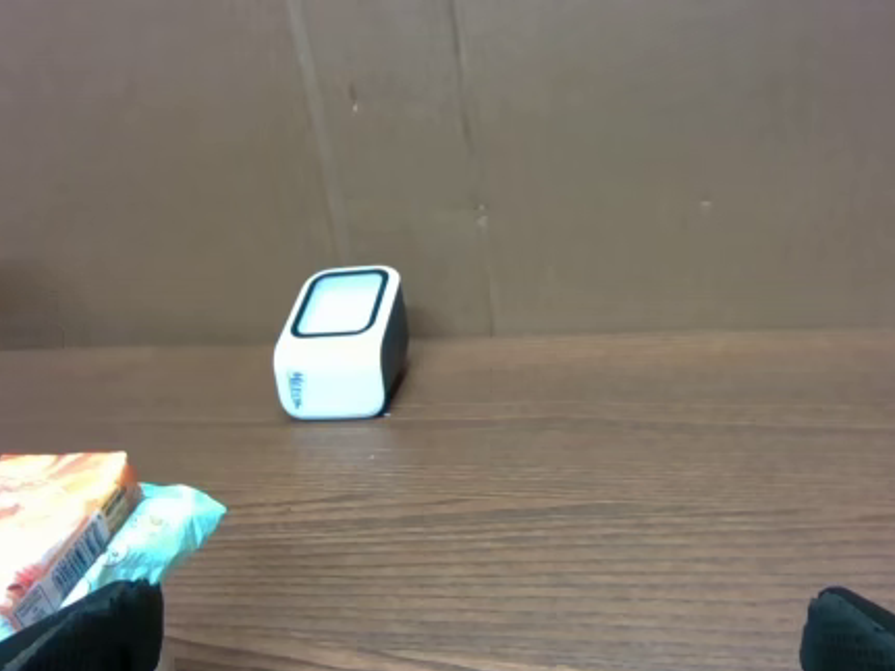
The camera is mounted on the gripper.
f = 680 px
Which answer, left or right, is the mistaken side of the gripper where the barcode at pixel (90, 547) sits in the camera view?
right
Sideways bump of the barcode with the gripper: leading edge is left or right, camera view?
left
